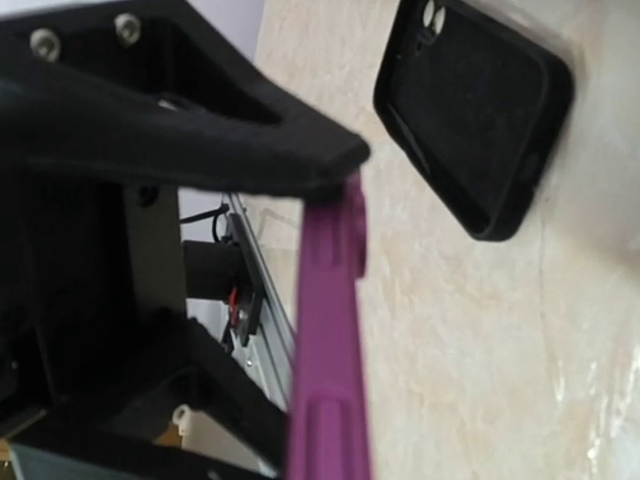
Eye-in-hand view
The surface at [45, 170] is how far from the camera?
0.106 m
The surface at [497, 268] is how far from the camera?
0.248 m
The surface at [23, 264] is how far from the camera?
0.136 m
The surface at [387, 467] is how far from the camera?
0.321 m
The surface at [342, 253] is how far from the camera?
0.087 m
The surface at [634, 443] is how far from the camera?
0.170 m
